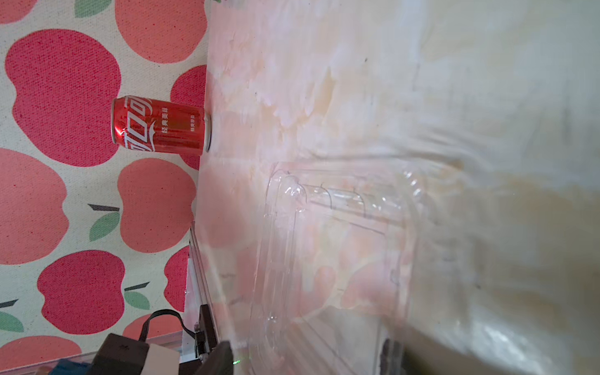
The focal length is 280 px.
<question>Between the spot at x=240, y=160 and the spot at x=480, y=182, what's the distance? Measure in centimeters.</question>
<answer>21.7 cm.</answer>
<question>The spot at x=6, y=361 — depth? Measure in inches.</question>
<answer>20.7 in.</answer>
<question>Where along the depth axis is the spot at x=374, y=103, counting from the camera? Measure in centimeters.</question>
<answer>10.6 cm.</answer>
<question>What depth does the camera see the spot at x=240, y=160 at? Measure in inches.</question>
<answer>10.3 in.</answer>
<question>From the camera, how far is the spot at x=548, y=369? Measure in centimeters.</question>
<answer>5.6 cm.</answer>
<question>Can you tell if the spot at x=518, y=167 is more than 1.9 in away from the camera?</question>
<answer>Yes.</answer>
